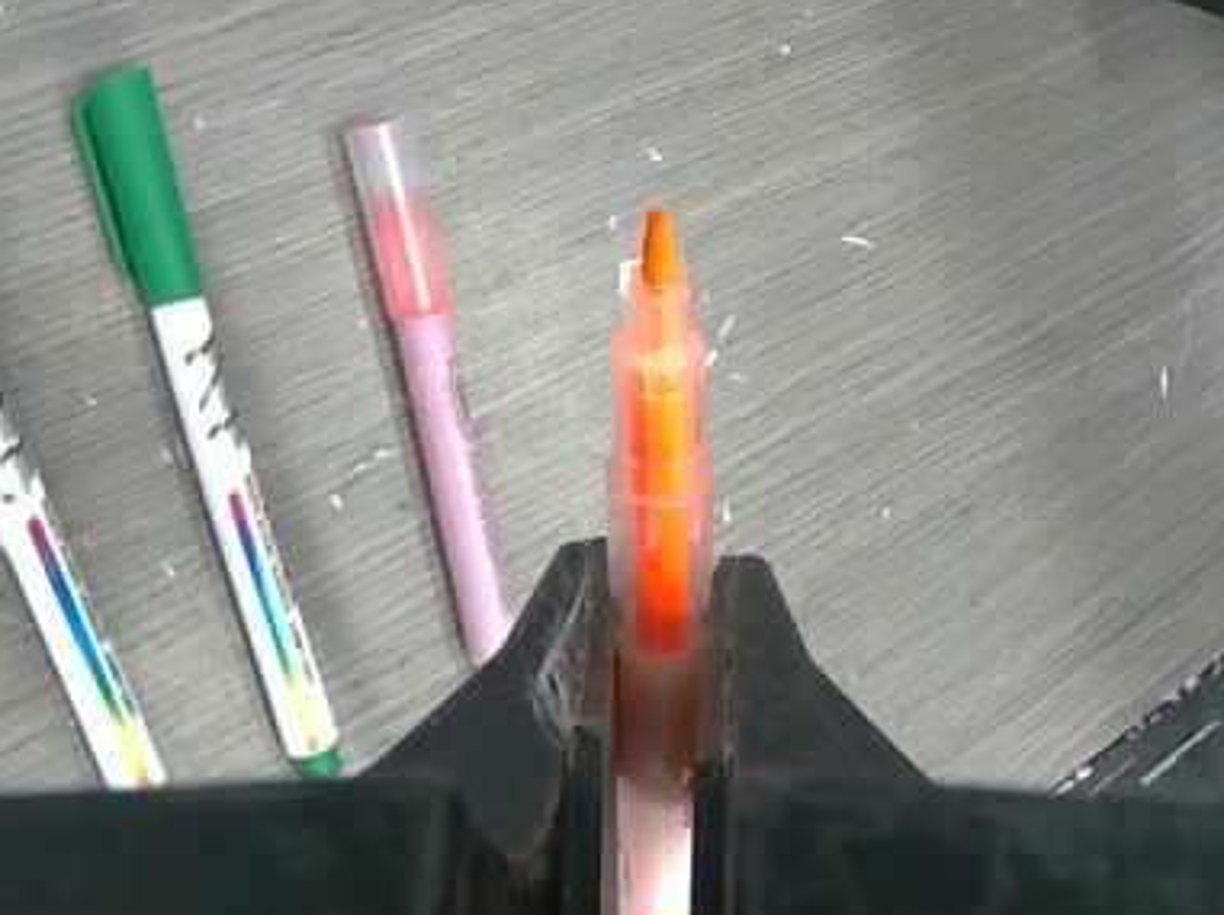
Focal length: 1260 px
longest side of the dark green cap at (117, 120) (inches) ... 1.6
width of the dark green cap at (117, 120) (inches) ... 0.6
